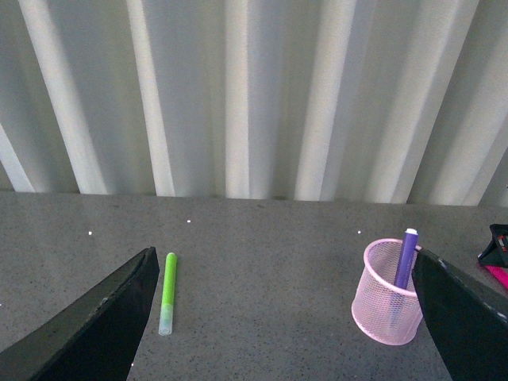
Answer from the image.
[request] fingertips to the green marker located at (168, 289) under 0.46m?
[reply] Yes
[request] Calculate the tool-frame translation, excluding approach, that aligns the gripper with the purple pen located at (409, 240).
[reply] 0.179m right and 0.167m down
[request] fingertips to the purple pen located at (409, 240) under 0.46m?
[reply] Yes
